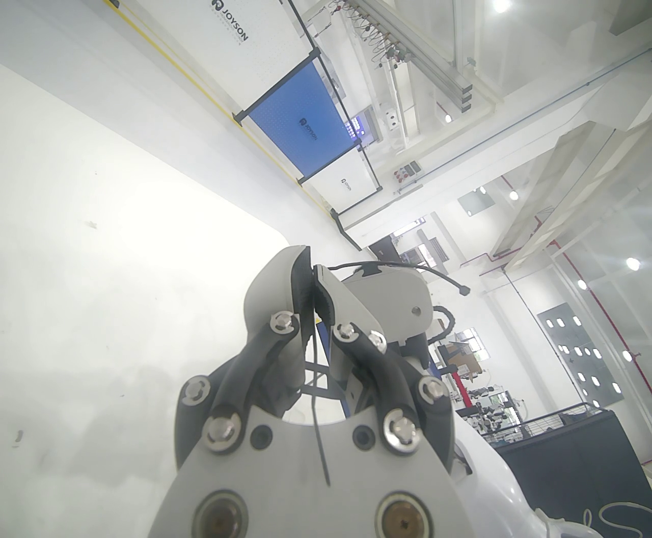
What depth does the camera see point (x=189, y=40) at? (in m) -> Roughly 2.13m.
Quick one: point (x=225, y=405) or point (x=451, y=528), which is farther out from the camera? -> Point (x=225, y=405) is further away.
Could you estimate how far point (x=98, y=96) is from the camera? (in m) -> About 1.22m from the camera.
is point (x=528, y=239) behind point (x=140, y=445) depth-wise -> Yep.
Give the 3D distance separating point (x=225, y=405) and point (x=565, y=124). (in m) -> Roughly 5.60m.
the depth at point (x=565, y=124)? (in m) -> Roughly 3.41m from the viewpoint.
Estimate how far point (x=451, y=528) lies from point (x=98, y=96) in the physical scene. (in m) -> Approximately 1.96m.
